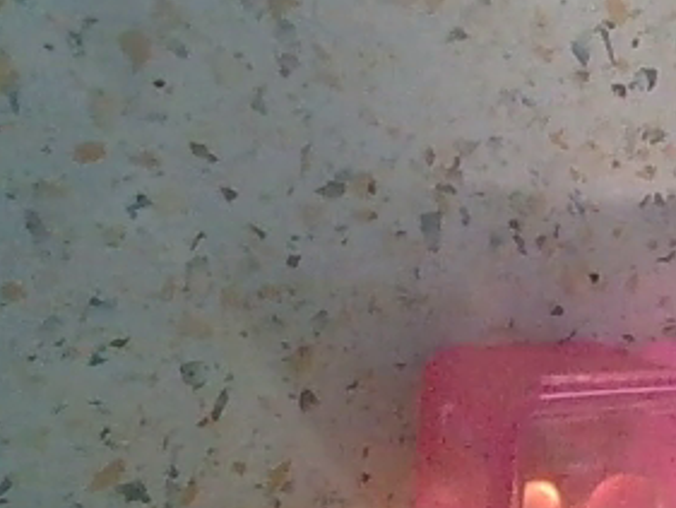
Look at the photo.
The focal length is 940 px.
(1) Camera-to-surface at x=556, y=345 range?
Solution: ~4.2 inches
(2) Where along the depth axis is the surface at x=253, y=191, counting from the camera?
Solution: ~3.8 inches
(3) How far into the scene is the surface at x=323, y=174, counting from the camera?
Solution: ~3.9 inches
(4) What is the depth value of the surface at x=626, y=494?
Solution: ~3.6 inches
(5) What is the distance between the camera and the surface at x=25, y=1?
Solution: ~3.4 inches
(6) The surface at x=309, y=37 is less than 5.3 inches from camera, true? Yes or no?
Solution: yes
